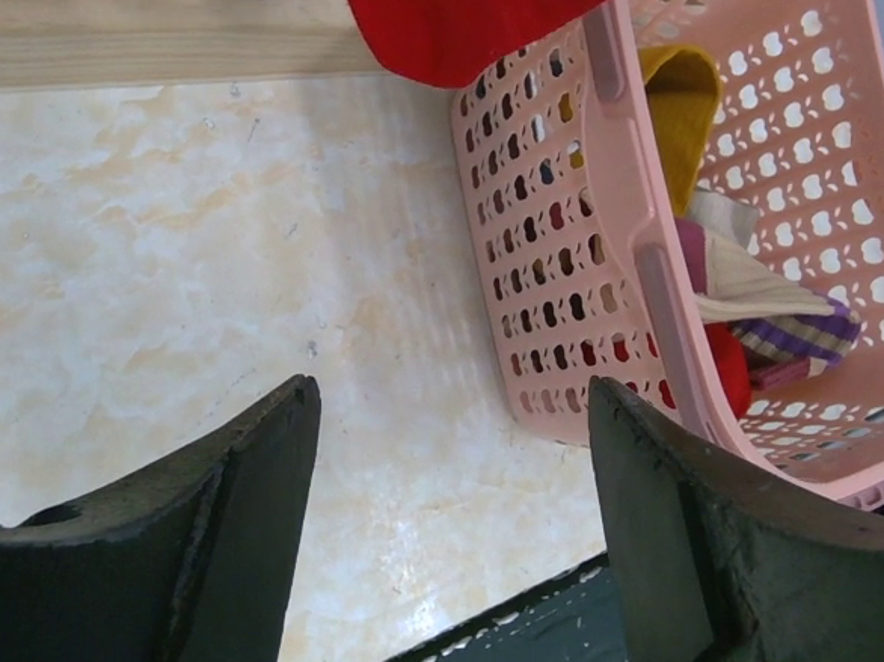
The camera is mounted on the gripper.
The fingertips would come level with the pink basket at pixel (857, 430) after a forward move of 3.1 inches.
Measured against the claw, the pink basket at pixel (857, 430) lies right.
